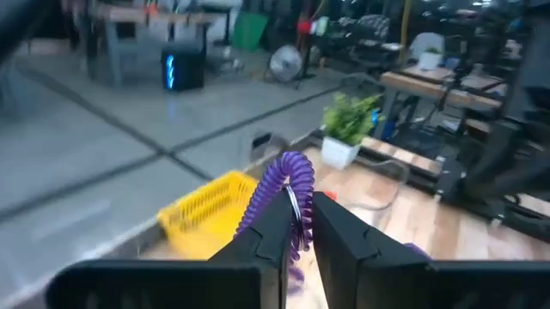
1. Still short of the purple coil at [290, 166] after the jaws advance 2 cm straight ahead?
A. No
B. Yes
A. No
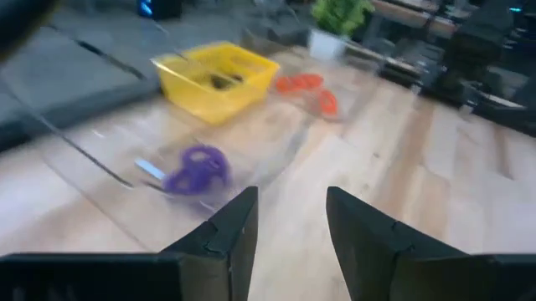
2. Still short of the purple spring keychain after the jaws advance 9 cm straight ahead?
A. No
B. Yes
B. Yes
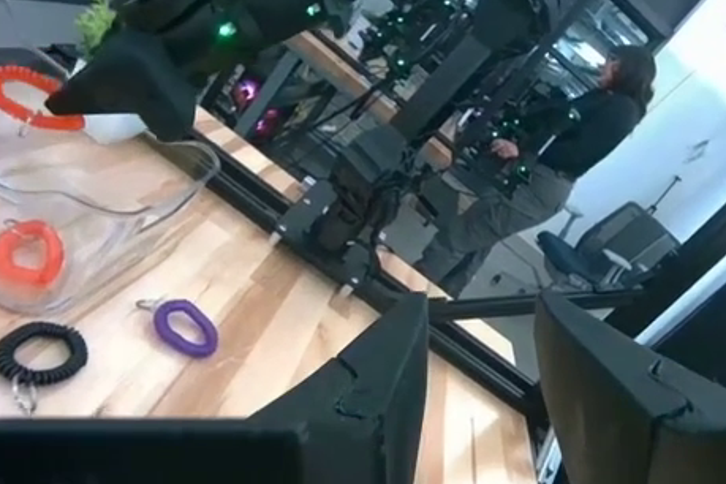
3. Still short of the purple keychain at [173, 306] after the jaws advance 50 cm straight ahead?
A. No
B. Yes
A. No
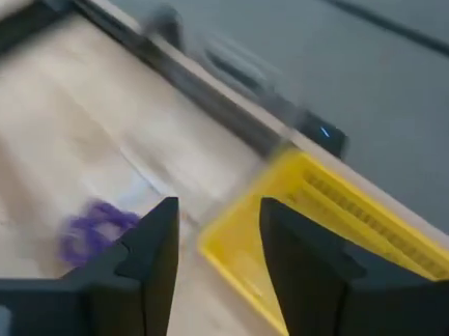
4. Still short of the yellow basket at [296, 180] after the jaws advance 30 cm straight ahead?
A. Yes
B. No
B. No
